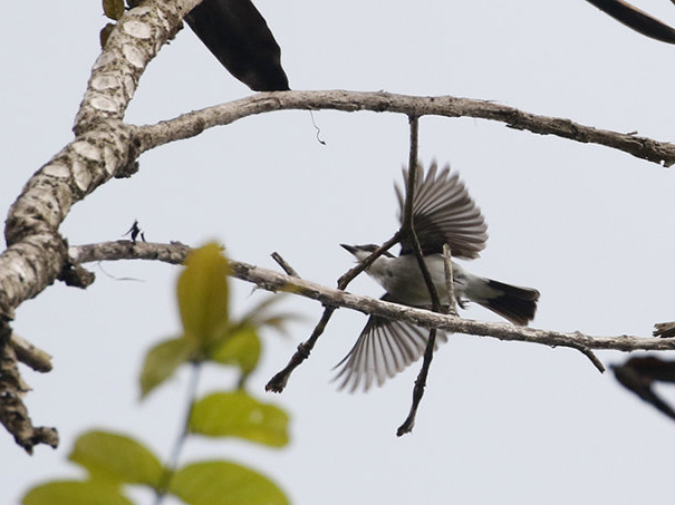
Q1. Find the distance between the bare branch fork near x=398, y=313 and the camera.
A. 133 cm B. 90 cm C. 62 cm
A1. B

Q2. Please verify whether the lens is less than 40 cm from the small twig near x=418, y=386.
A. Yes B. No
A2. B

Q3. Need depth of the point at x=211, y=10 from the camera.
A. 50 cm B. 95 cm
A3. B

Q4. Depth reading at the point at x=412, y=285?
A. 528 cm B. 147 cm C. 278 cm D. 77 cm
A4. B

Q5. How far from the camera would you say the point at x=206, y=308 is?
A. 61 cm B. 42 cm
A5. B

